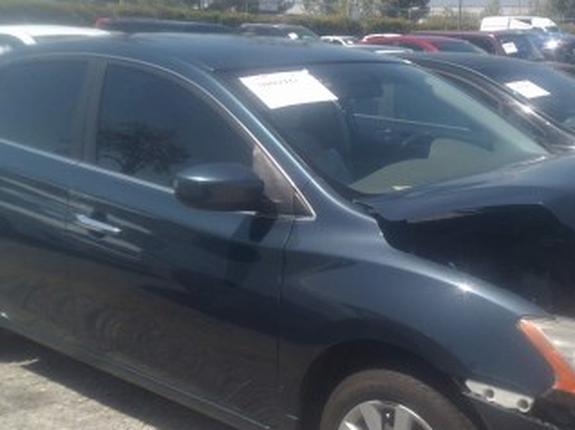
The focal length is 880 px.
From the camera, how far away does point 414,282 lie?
2.60 metres

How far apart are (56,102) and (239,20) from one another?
27.3 metres

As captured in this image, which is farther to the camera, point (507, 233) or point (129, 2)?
point (129, 2)

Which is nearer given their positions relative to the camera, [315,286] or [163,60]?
[315,286]

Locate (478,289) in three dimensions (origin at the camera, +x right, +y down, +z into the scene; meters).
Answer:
(0.55, 0.22, 2.49)

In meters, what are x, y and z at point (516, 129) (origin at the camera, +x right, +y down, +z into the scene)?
(1.04, -0.39, 3.95)

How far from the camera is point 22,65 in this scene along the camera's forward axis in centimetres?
439

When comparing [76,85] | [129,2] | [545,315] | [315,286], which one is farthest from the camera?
[129,2]

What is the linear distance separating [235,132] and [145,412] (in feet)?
4.86

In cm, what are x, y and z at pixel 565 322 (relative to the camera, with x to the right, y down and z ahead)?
(77, 30, 237)

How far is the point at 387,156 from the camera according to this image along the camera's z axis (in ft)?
11.1

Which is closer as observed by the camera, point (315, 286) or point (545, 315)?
point (545, 315)

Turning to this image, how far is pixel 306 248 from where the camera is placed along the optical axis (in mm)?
2912

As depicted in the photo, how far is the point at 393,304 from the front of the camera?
8.56 ft

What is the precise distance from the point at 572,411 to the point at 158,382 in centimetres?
176

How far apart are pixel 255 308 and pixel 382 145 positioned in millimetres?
863

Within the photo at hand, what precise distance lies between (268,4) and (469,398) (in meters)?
40.1

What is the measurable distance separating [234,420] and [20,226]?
1.44 metres

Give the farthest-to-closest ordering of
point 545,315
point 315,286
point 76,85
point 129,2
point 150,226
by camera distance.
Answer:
point 129,2
point 76,85
point 150,226
point 315,286
point 545,315

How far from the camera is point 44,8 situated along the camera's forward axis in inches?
1045

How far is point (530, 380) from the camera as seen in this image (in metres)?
2.33

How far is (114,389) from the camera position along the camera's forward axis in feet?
14.1

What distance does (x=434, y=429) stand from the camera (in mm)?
2544
